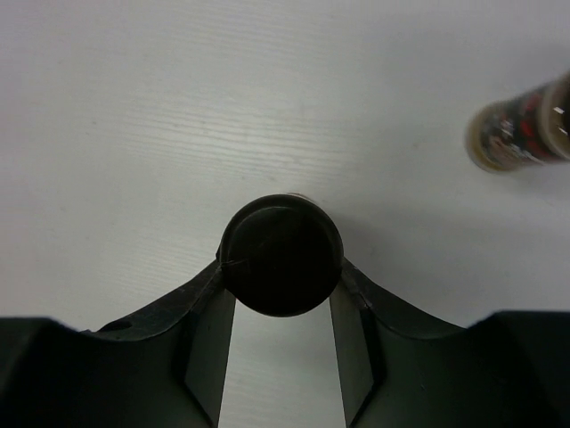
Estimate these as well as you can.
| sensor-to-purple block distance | purple block not found |
| free jar position in the image | (521, 134) |
| the gripped jar camera range | 0.113 meters |
